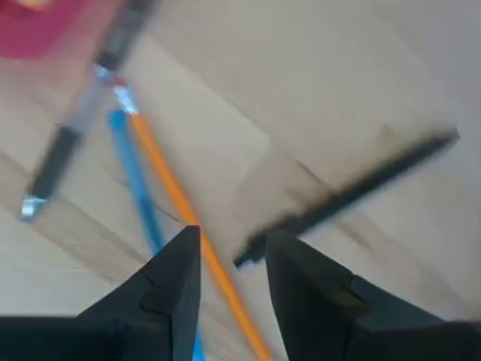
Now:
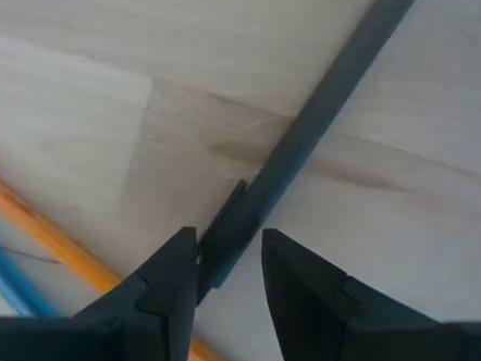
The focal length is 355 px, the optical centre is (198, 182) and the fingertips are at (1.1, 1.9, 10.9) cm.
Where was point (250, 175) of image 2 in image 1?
[299, 212]
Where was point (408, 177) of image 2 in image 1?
[377, 245]
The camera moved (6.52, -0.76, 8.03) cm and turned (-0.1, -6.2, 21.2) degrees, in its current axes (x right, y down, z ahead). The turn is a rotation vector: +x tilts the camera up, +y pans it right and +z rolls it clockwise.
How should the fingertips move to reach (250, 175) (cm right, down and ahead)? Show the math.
Same point in image 1: (299, 212)
Lens distortion: small
Without the rotation = (299, 212) rotated by (0.1, 6.2, -21.2) degrees = (345, 165)
Parallax in x = 345 - 250 = 95 px
Pixels from centre = 345 - 198 = 147 px
Depth = (focal length * move right - pixels from centre * move ahead) / parallax = (355 * 6.52 - 147 * 8.03) / 95 = (2314.6 - 1180.41) / 95 = 1134.19 / 95 = 11.9 cm
Right of the camera = (x - centre x) * depth / focal length = (250 - 198) * 11.9 / 355 = 1.7 cm
Down from the camera = (y - centre y) * depth / focal length = (175 - 182) * 11.9 / 355 = -0.2 cm
From the fingertips = (right, down, depth) - fingertips = (1.7, -0.2, 11.9) - (1.1, 1.9, 10.9) = (0.6, -2.1, 1.0) cm
Would the fingertips close on that exact spot? no
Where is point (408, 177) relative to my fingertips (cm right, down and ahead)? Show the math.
Same point in image 1: (377, 245)
Lens distortion: small
Without the rotation = (377, 245) rotated by (0.1, 6.2, -21.2) degrees = (439, 168)
Parallax in x = 439 - 408 = 31 px
Pixels from centre = 439 - 198 = 241 px
Depth = (focal length * move right - pixels from centre * move ahead) / parallax = (355 * 6.52 - 241 * 8.03) / 31 = (2314.6 - 1935.23) / 31 = 379.37 / 31 = 12.2 cm
Right of the camera = (x - centre x) * depth / focal length = (408 - 198) * 12.2 / 355 = 7.2 cm
Down from the camera = (y - centre y) * depth / focal length = (177 - 182) * 12.2 / 355 = -0.2 cm
From the fingertips = (right, down, depth) - fingertips = (7.2, -0.2, 12.2) - (1.1, 1.9, 10.9) = (6.1, -2.1, 1.3) cm
Would the fingertips close on that exact spot? no
